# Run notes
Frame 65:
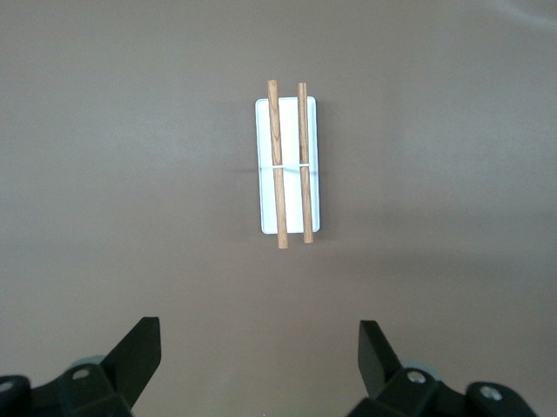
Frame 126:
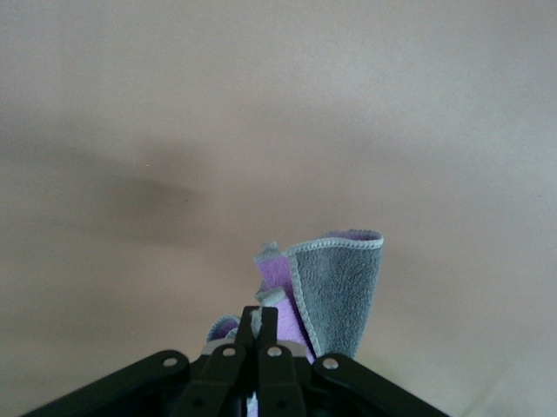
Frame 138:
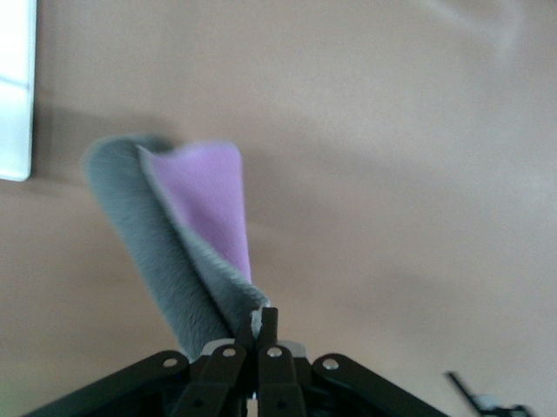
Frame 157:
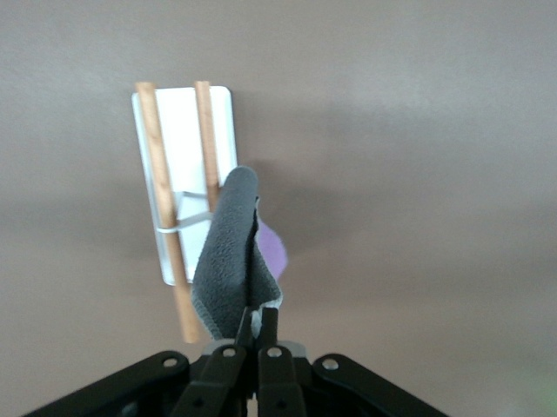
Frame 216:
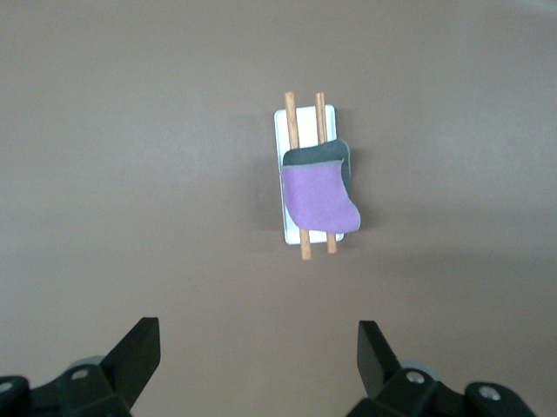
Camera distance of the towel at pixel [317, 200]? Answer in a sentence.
The towel at pixel [317, 200] appears at a camera distance of 48.9 cm.
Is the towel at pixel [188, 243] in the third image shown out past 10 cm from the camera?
yes
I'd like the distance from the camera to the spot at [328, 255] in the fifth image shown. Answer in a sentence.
The depth of the spot at [328, 255] in the fifth image shown is 62.1 cm.
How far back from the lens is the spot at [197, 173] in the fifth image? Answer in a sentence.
The spot at [197, 173] in the fifth image has a depth from the camera of 62.7 cm.
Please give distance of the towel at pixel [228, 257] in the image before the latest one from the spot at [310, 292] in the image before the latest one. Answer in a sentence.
Between the towel at pixel [228, 257] in the image before the latest one and the spot at [310, 292] in the image before the latest one, the distance is 32.8 cm.
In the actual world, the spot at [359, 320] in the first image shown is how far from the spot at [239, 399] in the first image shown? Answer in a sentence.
In the real scene, the spot at [359, 320] in the first image shown and the spot at [239, 399] in the first image shown are separated by 28.8 cm, point to point.
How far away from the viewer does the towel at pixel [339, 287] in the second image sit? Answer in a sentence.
The depth of the towel at pixel [339, 287] in the second image is 16.1 cm.
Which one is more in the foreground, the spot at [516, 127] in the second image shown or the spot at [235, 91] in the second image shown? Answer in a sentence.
Looking at the spot at [516, 127] in the second image shown and the spot at [235, 91] in the second image shown, what sits nearer the lens is the spot at [235, 91] in the second image shown.
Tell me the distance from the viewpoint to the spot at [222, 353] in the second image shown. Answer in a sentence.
The distance from the camera to the spot at [222, 353] in the second image shown is 11.7 cm.
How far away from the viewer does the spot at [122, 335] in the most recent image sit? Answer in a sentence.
From the lens, the spot at [122, 335] in the most recent image is about 67.5 cm away.
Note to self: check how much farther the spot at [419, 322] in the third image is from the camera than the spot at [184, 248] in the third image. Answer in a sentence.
The additional distance from the camera to the spot at [419, 322] in the third image, beyond the spot at [184, 248] in the third image, is 46.7 cm.
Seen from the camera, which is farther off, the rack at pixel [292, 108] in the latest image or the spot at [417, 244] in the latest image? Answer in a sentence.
Of the two, the rack at pixel [292, 108] in the latest image and the spot at [417, 244] in the latest image, the farther is the spot at [417, 244] in the latest image.
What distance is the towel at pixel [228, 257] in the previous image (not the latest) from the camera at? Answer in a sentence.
Relative to the camera, the towel at pixel [228, 257] in the previous image (not the latest) sits at a depth of 18.3 cm.
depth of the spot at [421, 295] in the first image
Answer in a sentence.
The range from the camera to the spot at [421, 295] in the first image is 63.3 cm.
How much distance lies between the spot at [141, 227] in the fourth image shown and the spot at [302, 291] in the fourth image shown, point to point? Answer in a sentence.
Taking depth into account, the spot at [141, 227] in the fourth image shown and the spot at [302, 291] in the fourth image shown are 23.6 cm apart.
